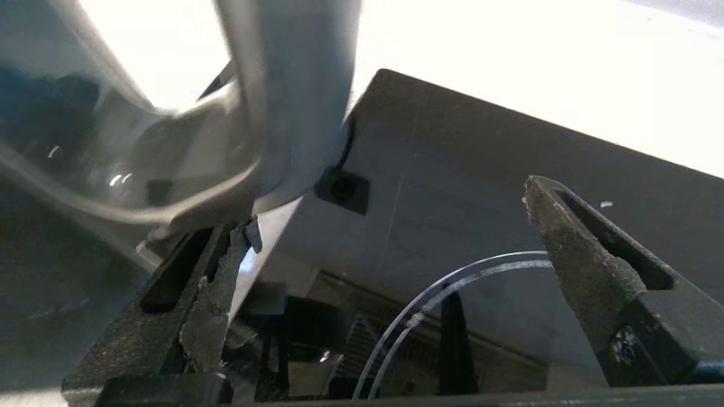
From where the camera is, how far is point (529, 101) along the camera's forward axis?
7.30 inches

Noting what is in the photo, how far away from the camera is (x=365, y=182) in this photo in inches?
6.28

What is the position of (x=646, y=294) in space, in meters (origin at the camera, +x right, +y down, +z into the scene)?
(0.054, 0.017, 0.068)

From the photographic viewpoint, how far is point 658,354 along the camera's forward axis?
6.3 centimetres

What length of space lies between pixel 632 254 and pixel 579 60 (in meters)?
0.161

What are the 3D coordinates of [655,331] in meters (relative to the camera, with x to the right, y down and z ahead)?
(0.051, 0.022, 0.063)

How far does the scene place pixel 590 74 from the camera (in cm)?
19.4

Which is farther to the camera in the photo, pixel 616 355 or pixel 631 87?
pixel 631 87

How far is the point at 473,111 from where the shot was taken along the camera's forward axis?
18.2 centimetres

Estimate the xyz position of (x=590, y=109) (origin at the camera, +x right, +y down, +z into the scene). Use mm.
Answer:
(116, -49, 185)

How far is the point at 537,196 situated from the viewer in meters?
0.109

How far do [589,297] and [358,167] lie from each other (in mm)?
103

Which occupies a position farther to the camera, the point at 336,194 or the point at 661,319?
the point at 336,194

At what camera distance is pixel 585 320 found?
0.085m

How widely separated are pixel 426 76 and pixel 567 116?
0.243 ft

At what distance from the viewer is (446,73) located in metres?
0.190

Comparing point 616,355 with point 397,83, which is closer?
point 616,355

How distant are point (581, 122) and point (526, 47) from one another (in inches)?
2.09

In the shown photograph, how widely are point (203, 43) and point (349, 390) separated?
0.179 m

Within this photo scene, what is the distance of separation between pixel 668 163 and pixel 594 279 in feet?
0.474

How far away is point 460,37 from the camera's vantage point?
0.201 m
